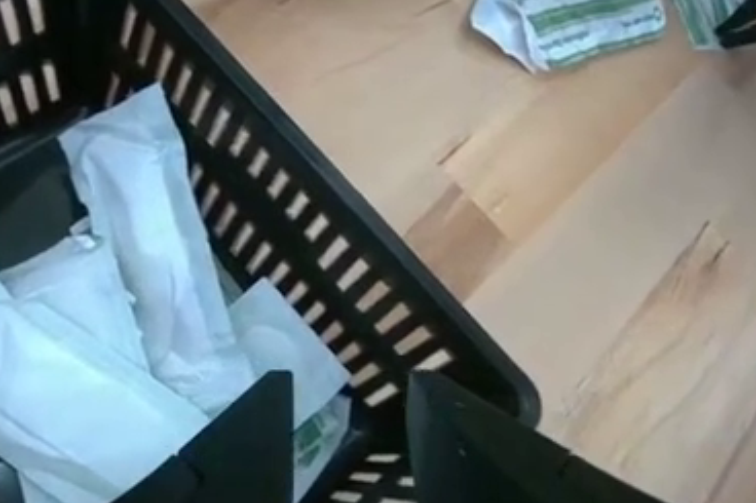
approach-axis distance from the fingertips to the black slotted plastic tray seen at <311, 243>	6 centimeters.
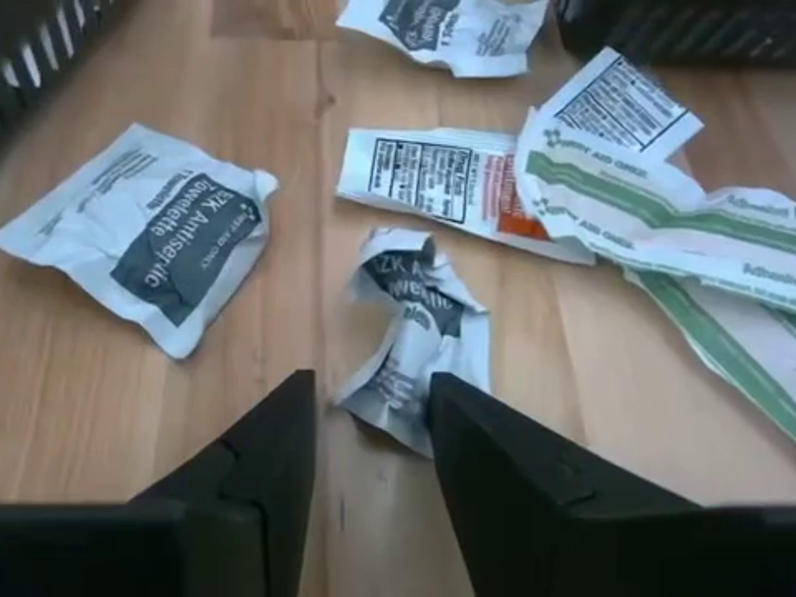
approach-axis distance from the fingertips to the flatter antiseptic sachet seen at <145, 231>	2 centimeters.
